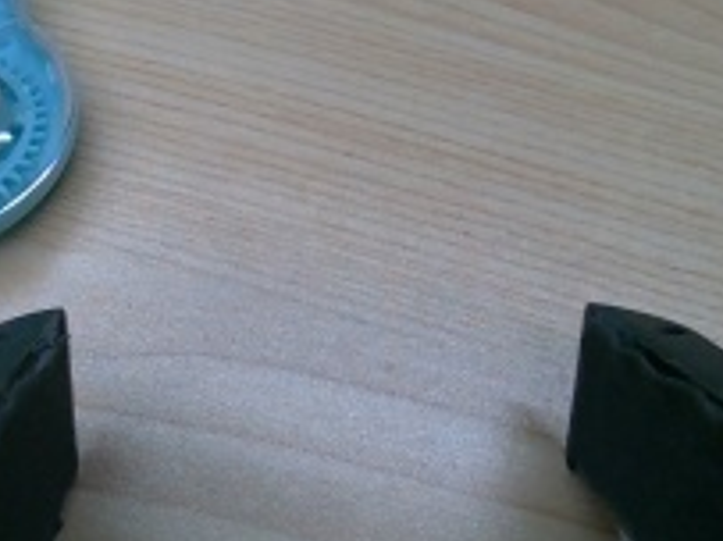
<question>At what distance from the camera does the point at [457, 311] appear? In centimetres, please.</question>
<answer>It's about 12 centimetres away.</answer>
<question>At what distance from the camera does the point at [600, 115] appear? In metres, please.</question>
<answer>0.15 metres.</answer>
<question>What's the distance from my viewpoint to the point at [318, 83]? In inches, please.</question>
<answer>6 inches, roughly.</answer>
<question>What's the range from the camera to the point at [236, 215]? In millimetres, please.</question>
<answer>I'd say 127 millimetres.</answer>
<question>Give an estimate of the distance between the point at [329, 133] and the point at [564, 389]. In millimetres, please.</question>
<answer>The distance is about 59 millimetres.</answer>
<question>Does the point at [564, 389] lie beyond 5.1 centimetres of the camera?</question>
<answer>yes</answer>
